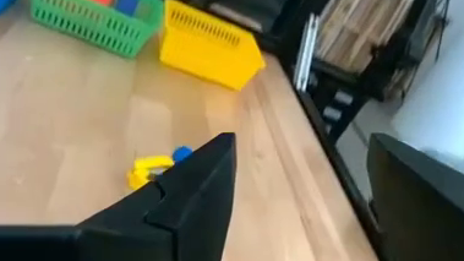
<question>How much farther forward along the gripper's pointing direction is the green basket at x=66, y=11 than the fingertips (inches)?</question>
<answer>14.2 inches.</answer>
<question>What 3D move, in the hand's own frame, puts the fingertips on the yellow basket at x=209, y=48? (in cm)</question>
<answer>Move the gripper 8.5 centimeters left, 8.5 centimeters down and 42.0 centimeters forward.</answer>
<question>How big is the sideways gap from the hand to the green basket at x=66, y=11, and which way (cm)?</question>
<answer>Best guess: 24.1 centimeters left.</answer>
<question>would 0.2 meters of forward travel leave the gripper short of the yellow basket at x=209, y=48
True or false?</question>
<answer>true</answer>
